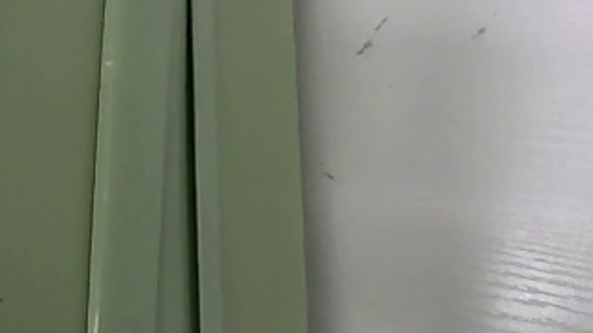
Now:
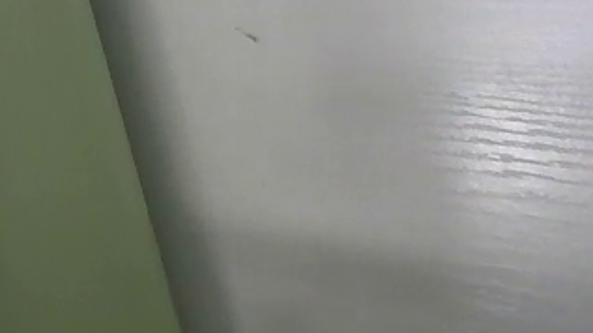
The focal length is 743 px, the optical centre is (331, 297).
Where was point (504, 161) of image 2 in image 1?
[530, 292]
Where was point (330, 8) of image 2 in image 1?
[397, 160]
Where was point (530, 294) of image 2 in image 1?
out of view
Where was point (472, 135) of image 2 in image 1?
[506, 269]
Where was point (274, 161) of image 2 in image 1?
[338, 276]
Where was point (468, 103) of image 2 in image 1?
[504, 244]
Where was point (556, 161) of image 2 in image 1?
[573, 296]
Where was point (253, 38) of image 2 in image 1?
[331, 176]
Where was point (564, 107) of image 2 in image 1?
[581, 254]
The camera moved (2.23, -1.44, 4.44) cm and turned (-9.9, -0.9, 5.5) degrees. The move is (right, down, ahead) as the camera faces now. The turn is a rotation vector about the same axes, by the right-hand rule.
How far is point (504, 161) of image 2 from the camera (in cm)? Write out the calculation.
Same point in image 1: (530, 292)
Lens distortion: small
Without the rotation = (530, 292) rotated by (9.9, 0.9, -5.5) degrees = (539, 142)
Shift in x = 539 - 504 = 35 px
Pixels from centre = 539 - 331 = 208 px
Depth = (focal length * move right - pixels from centre * move ahead) / shift = (743 * 2.23 - 208 * 4.44) / 35 = (1656.89 - 923.52) / 35 = 733.37 / 35 = 21.0 cm
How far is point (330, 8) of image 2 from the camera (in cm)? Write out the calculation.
Same point in image 1: (397, 160)
Lens distortion: small
Without the rotation = (397, 160) rotated by (9.9, 0.9, -5.5) degrees = (392, 15)
Shift in x = 392 - 330 = 62 px
Pixels from centre = 392 - 331 = 61 px
Depth = (focal length * move right - pixels from centre * move ahead) / shift = (743 * 2.23 - 61 * 4.44) / 62 = (1656.89 - 270.84) / 62 = 1386.05 / 62 = 22.4 cm
